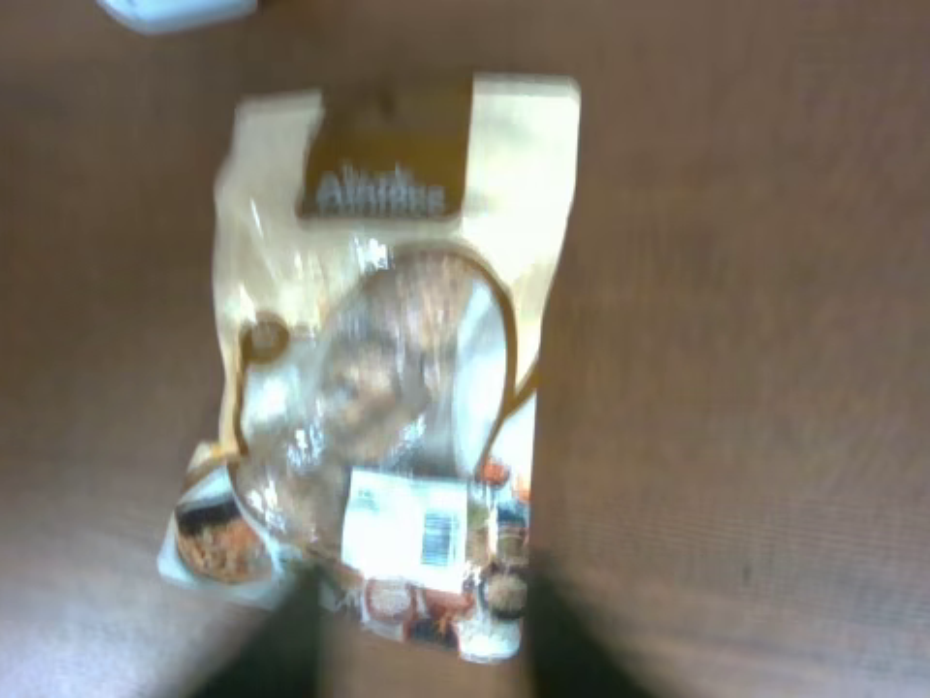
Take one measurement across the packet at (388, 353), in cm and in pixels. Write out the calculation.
True span ≈ 14.2 cm
Endpoints: (219, 334), (535, 371)
Apparent span = √((535 − 219)² + (371 − 334)²) = 318 px
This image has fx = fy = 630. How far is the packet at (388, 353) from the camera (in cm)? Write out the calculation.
Distance = focal length × true span ÷ apparent span = 630 × 14.2 ÷ 318 = 28.1 cm
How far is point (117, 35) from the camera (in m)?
0.355
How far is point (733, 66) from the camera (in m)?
0.246
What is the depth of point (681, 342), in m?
0.245
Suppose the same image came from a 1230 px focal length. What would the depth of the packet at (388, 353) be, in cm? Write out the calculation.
Distance = focal length × true span ÷ apparent span = 1230 × 14.2 ÷ 318 = 54.9 cm
